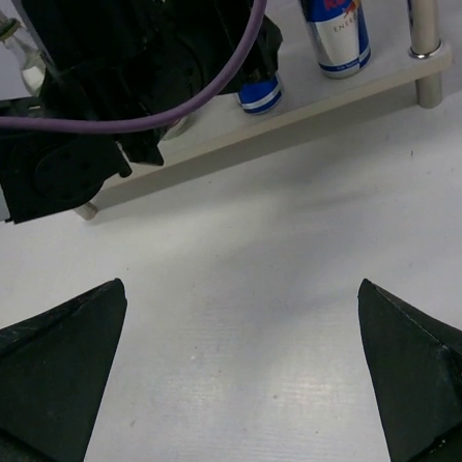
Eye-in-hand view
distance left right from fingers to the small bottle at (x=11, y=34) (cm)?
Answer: 23.2 left
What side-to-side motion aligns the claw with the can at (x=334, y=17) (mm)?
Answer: 73 right
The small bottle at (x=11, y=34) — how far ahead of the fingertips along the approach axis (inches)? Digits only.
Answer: 12.6
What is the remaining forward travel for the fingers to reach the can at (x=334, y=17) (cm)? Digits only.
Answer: 29.6
